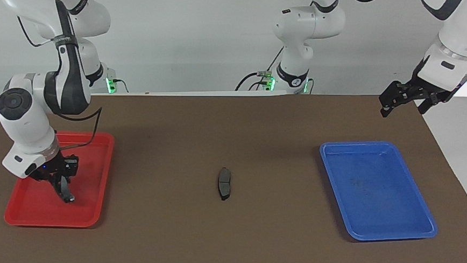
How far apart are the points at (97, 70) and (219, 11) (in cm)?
73.6
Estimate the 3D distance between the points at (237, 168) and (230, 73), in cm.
104.9
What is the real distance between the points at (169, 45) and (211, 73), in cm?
31.3
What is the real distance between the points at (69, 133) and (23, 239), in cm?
36.4
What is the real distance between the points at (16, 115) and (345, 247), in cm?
87.6
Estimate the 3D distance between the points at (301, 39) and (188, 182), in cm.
63.7
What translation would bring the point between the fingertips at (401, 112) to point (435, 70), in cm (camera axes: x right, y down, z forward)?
-6.2, -4.9, -19.3
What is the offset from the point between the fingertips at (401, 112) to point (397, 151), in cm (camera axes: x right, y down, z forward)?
18.1, 8.5, 30.5
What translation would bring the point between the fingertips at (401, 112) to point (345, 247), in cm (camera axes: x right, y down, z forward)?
-7.4, 35.2, 12.6
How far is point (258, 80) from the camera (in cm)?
143.0
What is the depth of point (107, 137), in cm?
109.5
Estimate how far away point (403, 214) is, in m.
0.975
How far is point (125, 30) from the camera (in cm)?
169.8
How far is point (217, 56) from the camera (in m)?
1.858
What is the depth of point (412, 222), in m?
0.955
